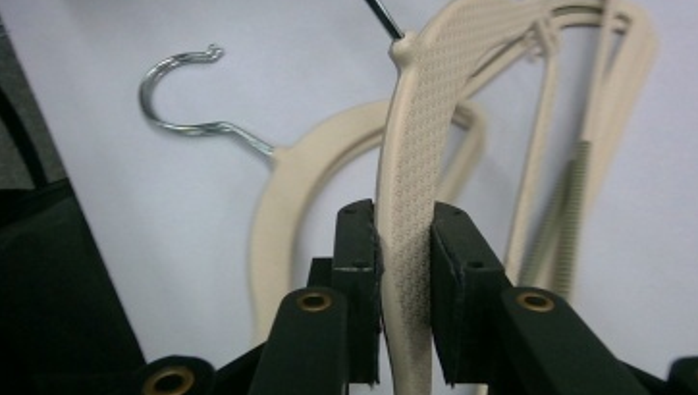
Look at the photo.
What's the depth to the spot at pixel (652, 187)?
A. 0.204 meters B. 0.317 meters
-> A
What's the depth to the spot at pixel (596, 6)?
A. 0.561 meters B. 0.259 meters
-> B
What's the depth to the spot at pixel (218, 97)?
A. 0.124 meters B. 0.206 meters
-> B
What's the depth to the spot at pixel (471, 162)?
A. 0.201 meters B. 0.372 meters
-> A
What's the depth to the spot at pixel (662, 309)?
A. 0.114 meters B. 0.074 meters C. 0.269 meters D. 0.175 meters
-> D
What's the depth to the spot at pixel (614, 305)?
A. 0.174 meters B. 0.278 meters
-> A
